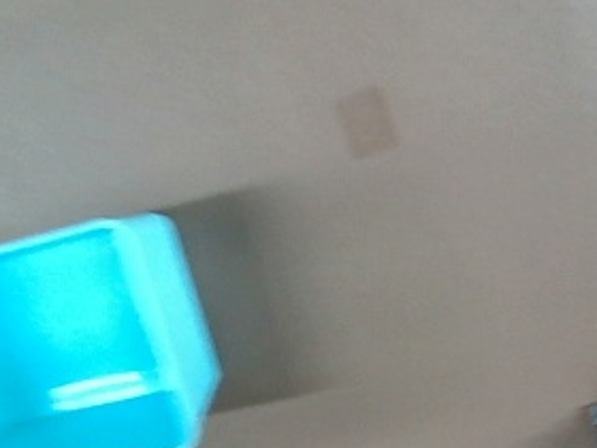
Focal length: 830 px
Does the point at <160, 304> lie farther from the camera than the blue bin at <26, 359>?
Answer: no
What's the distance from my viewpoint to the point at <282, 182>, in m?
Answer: Roughly 0.411 meters.
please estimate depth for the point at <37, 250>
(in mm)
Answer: Depth: 441 millimeters.
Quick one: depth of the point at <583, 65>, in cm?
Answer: Its depth is about 37.8 centimeters.
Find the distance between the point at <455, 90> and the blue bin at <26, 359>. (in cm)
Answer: Approximately 26.6 centimeters.
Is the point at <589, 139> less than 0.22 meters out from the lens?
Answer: no
